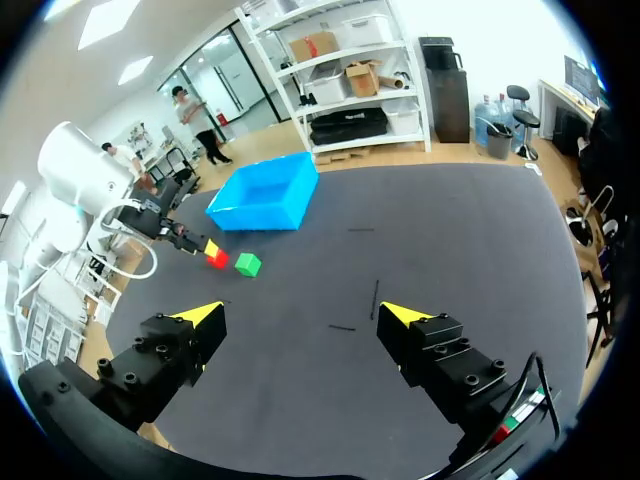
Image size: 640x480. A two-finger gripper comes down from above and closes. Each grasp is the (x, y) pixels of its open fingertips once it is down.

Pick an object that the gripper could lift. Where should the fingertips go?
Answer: [[242, 282], [259, 253]]

